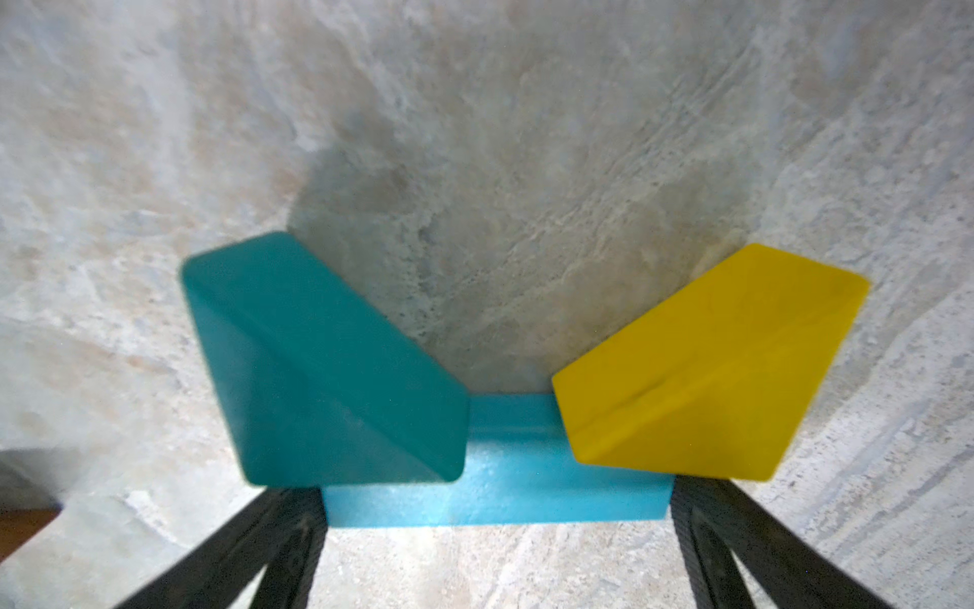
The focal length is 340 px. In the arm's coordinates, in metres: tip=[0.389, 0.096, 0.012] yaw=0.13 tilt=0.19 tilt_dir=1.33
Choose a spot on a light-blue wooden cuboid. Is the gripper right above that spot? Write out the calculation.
Light-blue wooden cuboid: pixel (527, 448)
Spot straight below the gripper: (497, 496)
Offset right in the picture ≈ 0.007 m
Offset up in the picture ≈ 0.020 m
Picture right, in the arm's axes = (cos(yaw), sin(yaw)) = (cos(0.13), sin(0.13)) = (0.992, 0.130)
Picture up, in the arm's axes = (-sin(yaw), cos(yaw)) = (-0.130, 0.992)
Move = offset right × picture right + offset up × picture up = 0.007 × (0.992, 0.130) + 0.020 × (-0.130, 0.992) = (0.004, 0.021) m
New position = tip + move = (0.389, 0.096) + (0.004, 0.021) = (0.393, 0.117) m
Length of the move = √(0.004² + 0.021²) = 0.021 m
Lined up (within 0.02 m)? 0.021 ≥ 0.02, so no
